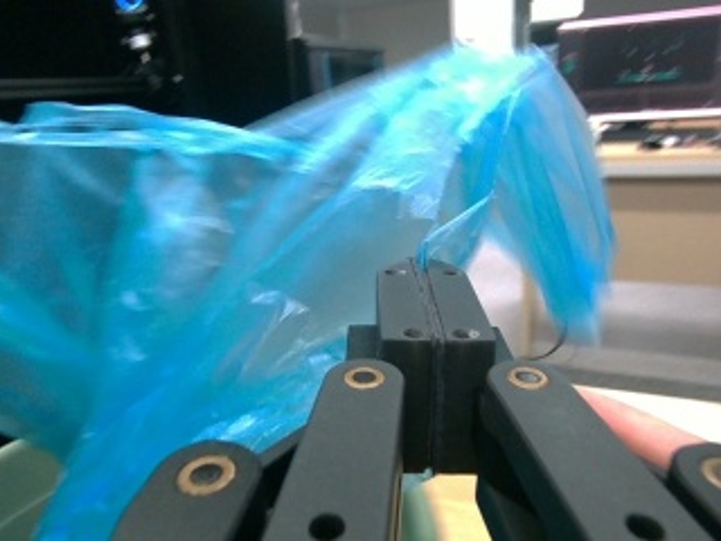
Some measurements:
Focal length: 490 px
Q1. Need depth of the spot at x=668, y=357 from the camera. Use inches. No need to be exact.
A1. 68 inches

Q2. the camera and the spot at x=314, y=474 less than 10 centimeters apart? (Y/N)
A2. Y

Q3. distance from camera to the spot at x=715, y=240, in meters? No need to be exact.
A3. 1.42 meters

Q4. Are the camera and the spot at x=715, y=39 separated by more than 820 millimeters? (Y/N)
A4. Y

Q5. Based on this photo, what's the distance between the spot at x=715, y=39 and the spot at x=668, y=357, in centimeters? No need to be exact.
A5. 112 centimeters

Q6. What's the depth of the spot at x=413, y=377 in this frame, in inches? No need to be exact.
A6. 4 inches

